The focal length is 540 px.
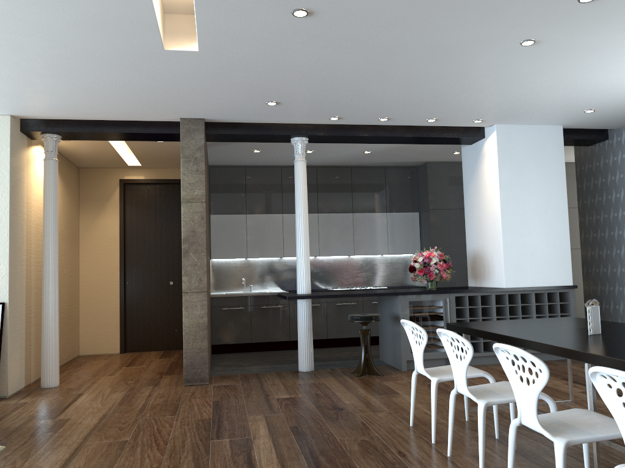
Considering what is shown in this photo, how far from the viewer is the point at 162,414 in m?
4.75

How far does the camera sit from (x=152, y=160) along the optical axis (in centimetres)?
834

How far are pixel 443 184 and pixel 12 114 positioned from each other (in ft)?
20.8

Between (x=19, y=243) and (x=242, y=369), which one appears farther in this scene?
(x=242, y=369)

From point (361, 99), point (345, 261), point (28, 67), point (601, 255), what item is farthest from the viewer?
point (345, 261)

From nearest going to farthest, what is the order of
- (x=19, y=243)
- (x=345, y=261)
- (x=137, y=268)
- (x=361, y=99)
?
(x=361, y=99) < (x=19, y=243) < (x=137, y=268) < (x=345, y=261)

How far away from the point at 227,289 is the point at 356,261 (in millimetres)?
2282

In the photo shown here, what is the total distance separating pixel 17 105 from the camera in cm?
553

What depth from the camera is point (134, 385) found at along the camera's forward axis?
6053 mm

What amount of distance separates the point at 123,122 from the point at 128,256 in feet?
10.2

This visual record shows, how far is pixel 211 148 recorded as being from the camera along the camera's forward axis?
7.65 metres

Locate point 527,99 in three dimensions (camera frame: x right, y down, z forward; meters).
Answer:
(2.32, -1.46, 5.85)

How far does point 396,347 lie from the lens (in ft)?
21.7

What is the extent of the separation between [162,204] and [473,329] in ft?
20.4

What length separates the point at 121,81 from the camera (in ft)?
16.2

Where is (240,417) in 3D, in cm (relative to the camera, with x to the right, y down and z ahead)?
(-61, 155, 457)

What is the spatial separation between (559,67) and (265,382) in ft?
14.2

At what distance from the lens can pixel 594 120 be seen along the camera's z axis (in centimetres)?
681

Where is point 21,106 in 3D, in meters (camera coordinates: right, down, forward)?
(-2.99, -1.31, 5.56)

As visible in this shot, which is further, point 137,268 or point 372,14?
point 137,268

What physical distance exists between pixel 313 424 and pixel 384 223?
5405 mm

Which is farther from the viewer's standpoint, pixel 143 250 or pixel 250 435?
pixel 143 250

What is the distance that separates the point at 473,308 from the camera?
22.4 feet
